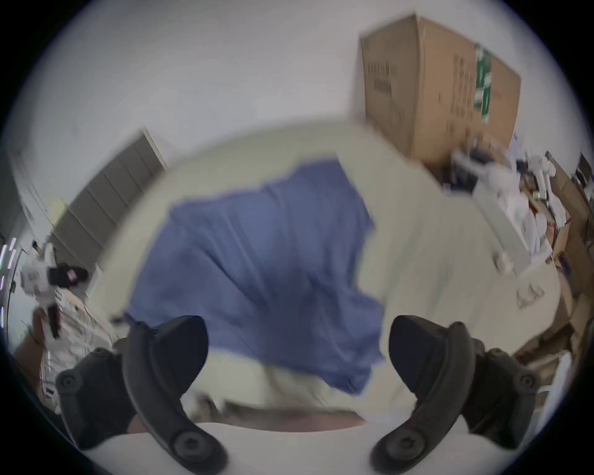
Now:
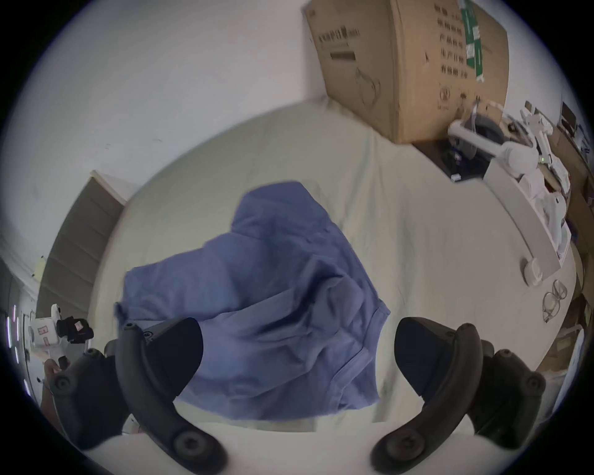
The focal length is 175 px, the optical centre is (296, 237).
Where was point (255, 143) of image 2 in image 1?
[304, 139]
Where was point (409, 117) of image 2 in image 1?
[420, 140]
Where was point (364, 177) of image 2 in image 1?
[379, 173]
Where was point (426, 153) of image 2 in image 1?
[429, 168]
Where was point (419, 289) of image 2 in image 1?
[403, 238]
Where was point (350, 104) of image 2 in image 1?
[382, 125]
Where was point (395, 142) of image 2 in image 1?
[408, 156]
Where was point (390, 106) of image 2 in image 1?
[407, 130]
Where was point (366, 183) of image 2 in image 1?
[380, 177]
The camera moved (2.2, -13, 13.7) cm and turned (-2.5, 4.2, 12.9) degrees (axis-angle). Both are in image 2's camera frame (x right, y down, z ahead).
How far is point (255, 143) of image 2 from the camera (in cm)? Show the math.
In image 1: (304, 139)
Lens distortion: too large to triangulate
Estimated depth ≈ 52.8 cm
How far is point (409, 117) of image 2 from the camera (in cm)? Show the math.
In image 1: (420, 140)
Lens distortion: too large to triangulate
Estimated depth ≈ 29.8 cm
